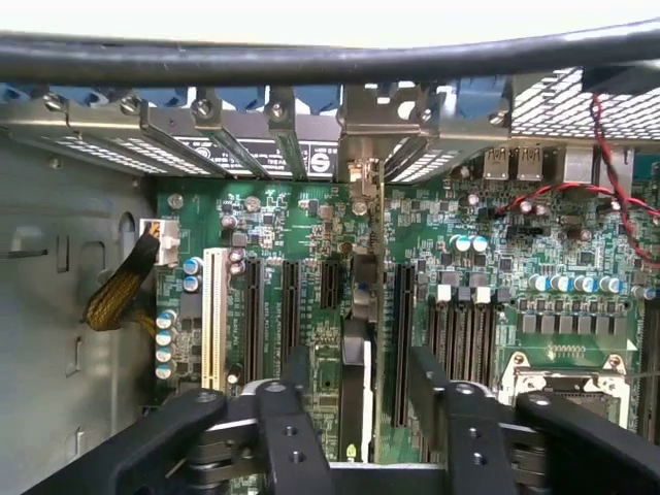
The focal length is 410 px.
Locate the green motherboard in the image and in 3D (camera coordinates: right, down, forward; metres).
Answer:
[485, 237], at (0.087, -0.008, 0.225)

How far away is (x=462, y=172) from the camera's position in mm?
213

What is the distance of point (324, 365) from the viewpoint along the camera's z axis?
227mm

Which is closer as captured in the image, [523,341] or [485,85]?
[485,85]

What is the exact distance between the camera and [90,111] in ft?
0.361

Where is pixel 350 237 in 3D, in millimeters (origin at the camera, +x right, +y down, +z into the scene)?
(11, -8, 224)

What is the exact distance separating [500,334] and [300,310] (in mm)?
113

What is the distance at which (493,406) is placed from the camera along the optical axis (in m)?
0.100

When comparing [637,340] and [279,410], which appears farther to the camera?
[637,340]

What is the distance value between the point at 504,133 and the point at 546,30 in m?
0.045

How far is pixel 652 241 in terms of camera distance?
227 millimetres

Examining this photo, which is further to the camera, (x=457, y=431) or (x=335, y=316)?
(x=335, y=316)

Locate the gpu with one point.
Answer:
(356,309)

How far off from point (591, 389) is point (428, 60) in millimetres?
234

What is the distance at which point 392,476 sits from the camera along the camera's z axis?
7.9 centimetres

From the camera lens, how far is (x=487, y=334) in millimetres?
222

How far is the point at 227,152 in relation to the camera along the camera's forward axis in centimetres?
15.0

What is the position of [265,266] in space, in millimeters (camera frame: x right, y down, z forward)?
(-35, 8, 224)

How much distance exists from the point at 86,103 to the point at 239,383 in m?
0.162
